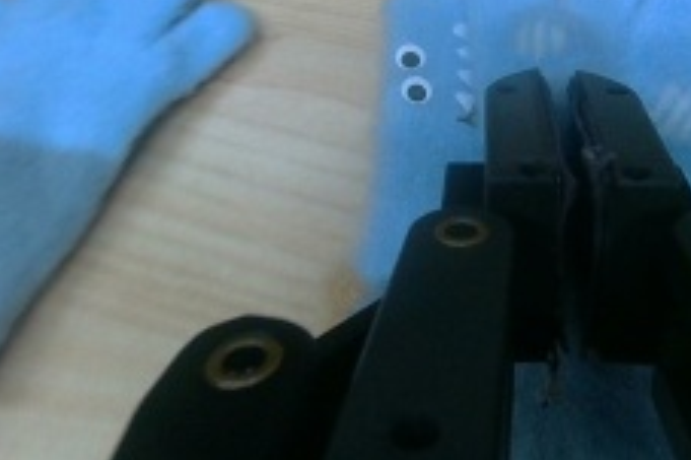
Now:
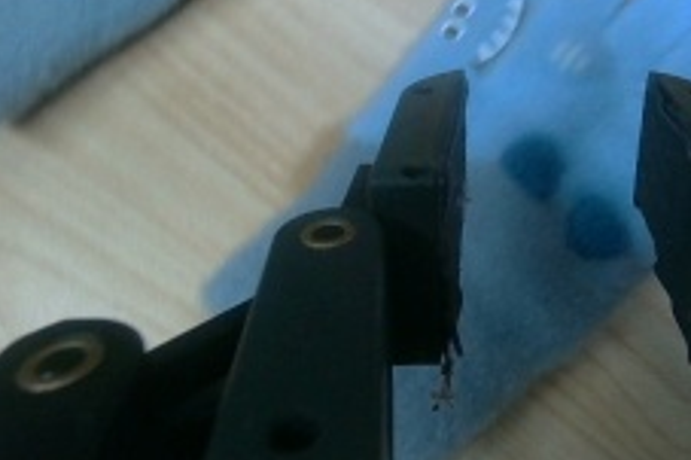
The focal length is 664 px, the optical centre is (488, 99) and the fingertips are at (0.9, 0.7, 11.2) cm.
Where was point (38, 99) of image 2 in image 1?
out of view
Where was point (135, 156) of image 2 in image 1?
[117, 374]
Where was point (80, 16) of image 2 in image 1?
[7, 260]
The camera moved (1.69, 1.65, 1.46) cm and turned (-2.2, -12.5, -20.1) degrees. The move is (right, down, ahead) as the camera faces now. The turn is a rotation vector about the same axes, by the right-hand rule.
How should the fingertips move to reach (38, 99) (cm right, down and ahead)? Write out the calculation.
Match in image 1: out of view, so can't triangulate
Depth by eye ≈ 15.3 cm
Right of the camera = (x - centre x) · depth / focal length = (38 - 488) · 15.3 / 664 = -10.4 cm
Down from the camera = (y - centre y) · depth / focal length = (99 - 99) · 15.3 / 664 = 0.0 cm
Offset = (right, down, depth) - fingertips = (-10.4, 0.0, 15.3) - (0.9, 0.7, 11.2) = (-11.3, -0.7, 4.1) cm
Between the fingers? no
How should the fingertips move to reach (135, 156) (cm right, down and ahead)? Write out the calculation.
Match in image 1: (117, 374)
Lens distortion: small
With the camera's turn undone = (117, 374) rotated by (2.2, 12.5, 20.1) degrees = (232, 215)
Parallax in x = 232 - 135 = 97 px
Pixels from centre = 232 - 488 = -256 px
Depth = (focal length · move right - pixels from centre · move ahead) / parallax = (664 · 1.69 - (-256) · 1.46) / 97 = (1122.16 - (-373.76)) / 97 = 1495.92 / 97 = 15.4 cm
Right of the camera = (x - centre x) · depth / focal length = (135 - 488) · 15.4 / 664 = -8.2 cm
Down from the camera = (y - centre y) · depth / focal length = (156 - 99) · 15.4 / 664 = 1.3 cm
Offset = (right, down, depth) - fingertips = (-8.2, 1.3, 15.4) - (0.9, 0.7, 11.2) = (-9.1, 0.6, 4.2) cm
Between the fingers? no
